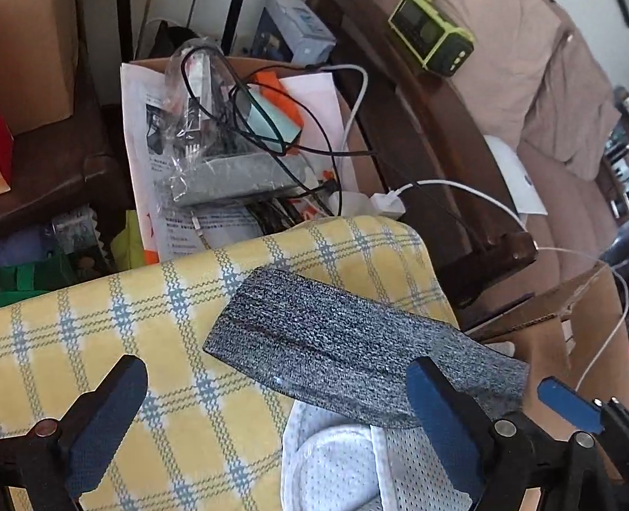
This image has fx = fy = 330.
The depth of the spot at x=237, y=271 is 17 cm.
Of the spot at x=486, y=376 and the spot at x=179, y=269, nearest the camera position is the spot at x=179, y=269.
Looking through the camera, the spot at x=441, y=76 is about 42 cm away.
The depth of the spot at x=81, y=140 is 33 cm.
The camera depth at the spot at x=311, y=396 is 14 cm.
